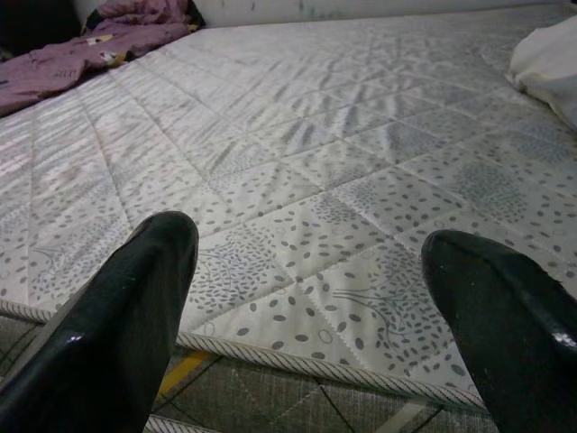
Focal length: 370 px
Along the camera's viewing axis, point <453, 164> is 16.3 in out.
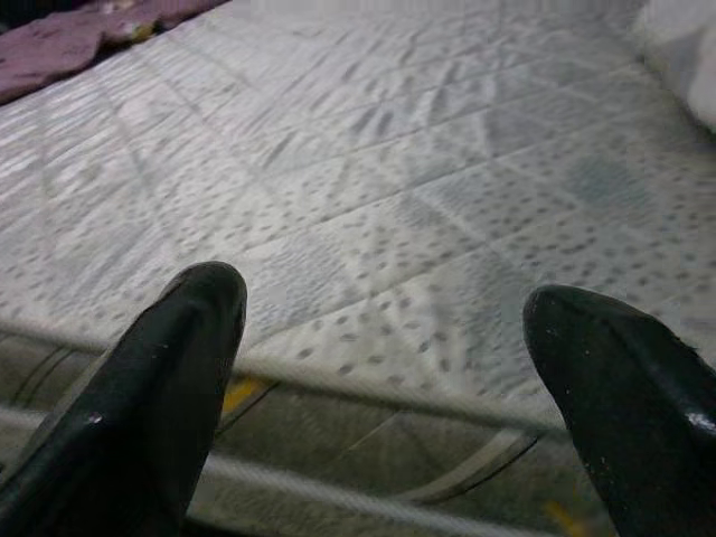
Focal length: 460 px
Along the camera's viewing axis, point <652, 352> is 2.6 in out.
